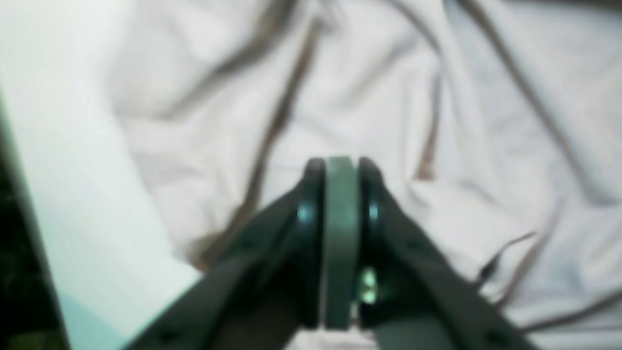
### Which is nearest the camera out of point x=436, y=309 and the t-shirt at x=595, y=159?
point x=436, y=309

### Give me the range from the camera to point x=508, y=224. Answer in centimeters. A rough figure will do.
about 20 cm

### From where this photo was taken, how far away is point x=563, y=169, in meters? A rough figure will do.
about 0.19 m

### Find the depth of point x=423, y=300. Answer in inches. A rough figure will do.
about 3 in

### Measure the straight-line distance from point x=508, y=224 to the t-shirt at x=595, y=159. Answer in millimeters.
about 50 mm

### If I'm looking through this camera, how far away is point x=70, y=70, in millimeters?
about 307 mm

